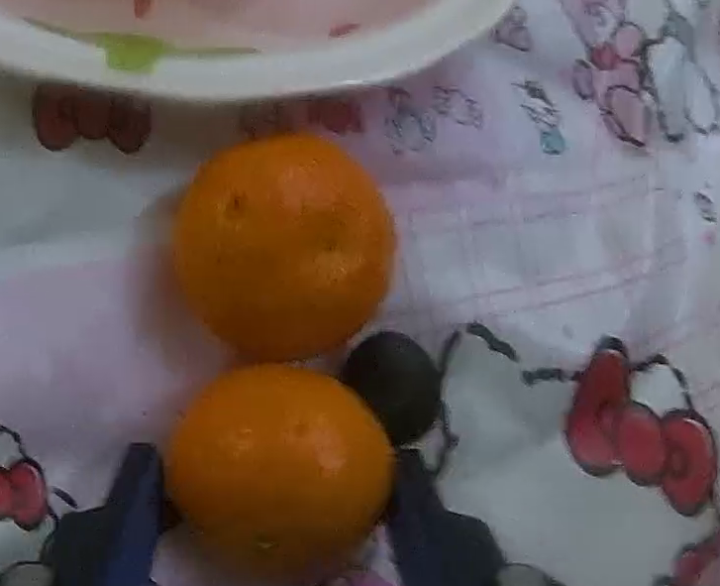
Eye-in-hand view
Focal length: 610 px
Seen from the camera, of the plate at (167, 60) and the point at (495, 62) the further one is the point at (495, 62).
The point at (495, 62) and the plate at (167, 60) are 0.093 m apart.
The camera is separated from the point at (599, 405) by 0.156 m.
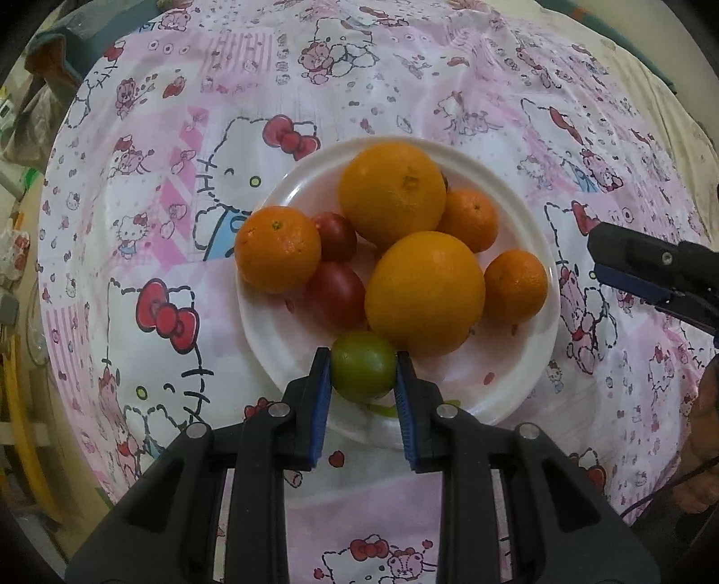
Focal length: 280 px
Seen from the camera, of the green lime at (363, 366) and the white plate at (535, 360) the further one is the white plate.
The white plate at (535, 360) and the point at (247, 259) are 0.166 m apart.
The camera is separated from the point at (509, 335) by 0.157 m.
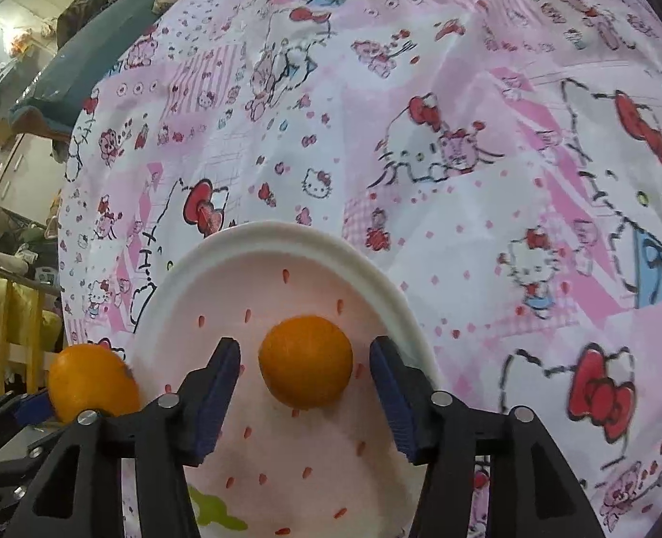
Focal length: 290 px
Seen from the camera, of the point at (328, 59) and the smaller smooth-skinned orange mandarin at (306, 360) the further one is the point at (328, 59).
The smaller smooth-skinned orange mandarin at (306, 360) and the point at (362, 224) are 0.074 m apart.
The camera is separated from the point at (127, 397) by 0.119 m.
